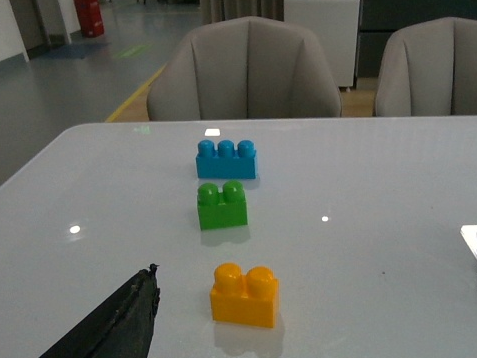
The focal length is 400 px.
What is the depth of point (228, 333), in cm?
39.5
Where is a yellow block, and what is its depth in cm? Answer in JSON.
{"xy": [244, 296], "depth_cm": 38.2}
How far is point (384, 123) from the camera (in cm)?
84.6
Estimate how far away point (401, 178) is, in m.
0.653
